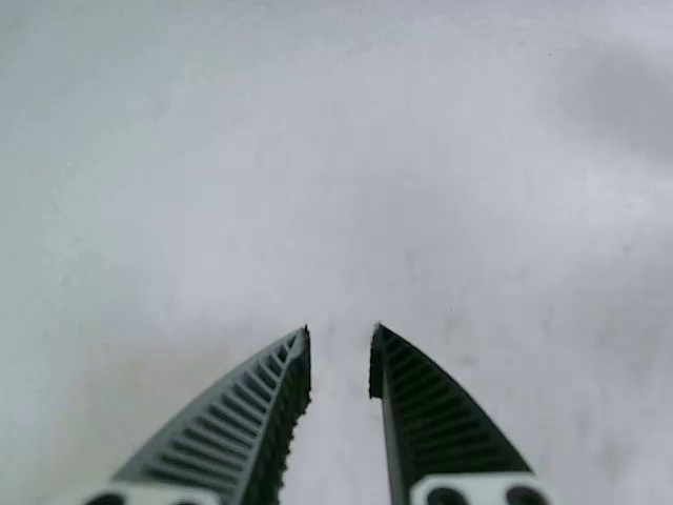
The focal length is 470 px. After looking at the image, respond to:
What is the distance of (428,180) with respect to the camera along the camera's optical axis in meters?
0.27

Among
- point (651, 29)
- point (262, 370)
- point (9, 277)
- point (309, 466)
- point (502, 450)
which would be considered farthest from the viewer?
point (651, 29)

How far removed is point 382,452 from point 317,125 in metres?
0.20

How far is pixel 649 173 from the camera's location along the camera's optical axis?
0.26 metres

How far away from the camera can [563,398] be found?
0.20m

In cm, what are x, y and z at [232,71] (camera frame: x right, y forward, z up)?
(-7.3, 33.8, 12.9)

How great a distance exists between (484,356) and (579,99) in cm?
18.1

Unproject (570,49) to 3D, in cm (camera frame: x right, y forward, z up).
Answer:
(15.5, 31.6, 13.5)

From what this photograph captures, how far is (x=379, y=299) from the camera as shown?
229 mm

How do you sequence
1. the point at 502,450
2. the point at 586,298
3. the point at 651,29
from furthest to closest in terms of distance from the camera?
the point at 651,29 > the point at 586,298 > the point at 502,450

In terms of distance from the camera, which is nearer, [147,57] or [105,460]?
[105,460]

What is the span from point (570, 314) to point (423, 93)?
167mm

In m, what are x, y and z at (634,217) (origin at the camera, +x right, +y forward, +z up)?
(0.151, 0.241, 0.018)

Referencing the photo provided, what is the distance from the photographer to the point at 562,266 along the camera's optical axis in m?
0.23

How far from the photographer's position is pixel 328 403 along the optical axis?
0.671ft

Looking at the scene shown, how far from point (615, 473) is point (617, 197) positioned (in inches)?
5.43

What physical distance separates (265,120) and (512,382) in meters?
0.21

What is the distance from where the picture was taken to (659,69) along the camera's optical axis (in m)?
0.30

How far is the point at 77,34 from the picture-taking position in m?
0.38

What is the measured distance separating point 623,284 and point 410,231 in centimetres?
10.1

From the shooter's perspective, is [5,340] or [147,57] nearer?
[5,340]

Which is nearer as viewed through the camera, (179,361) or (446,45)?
(179,361)

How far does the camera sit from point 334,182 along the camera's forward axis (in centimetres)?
27.2
